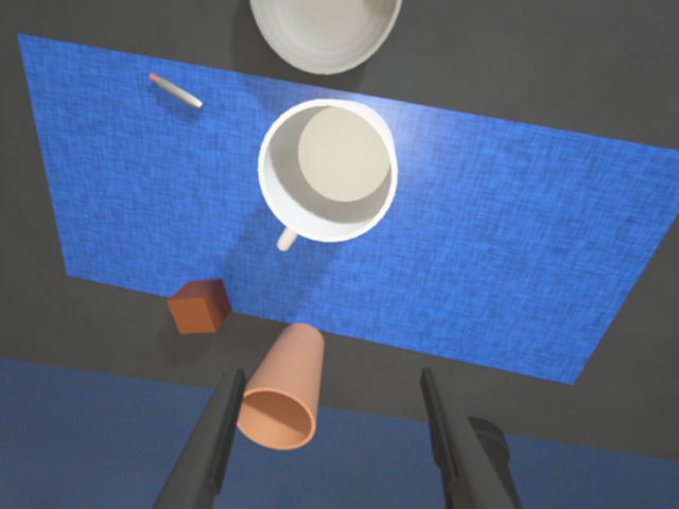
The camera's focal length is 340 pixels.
Input: How far is the spot at pixel (219, 137) from me, looking through this camera (cm)? A rough figure will do. Answer in JSON.
Output: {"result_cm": 31}
Input: what depth is the plug at (177, 91) at
[cm] A rough figure will do. Answer in JSON.
Output: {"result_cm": 29}
Input: What's the distance to the cup at (291, 379) from the camera position (cm)? A rough figure will do. Answer in JSON.
Output: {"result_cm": 30}
Input: Can you tell how far the mug at (328, 170) is from the camera (cm)? A rough figure will do. Answer in JSON.
Output: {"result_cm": 31}
Input: What's the depth to the spot at pixel (133, 31) (cm)? A rough figure will do. Answer in JSON.
Output: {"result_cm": 29}
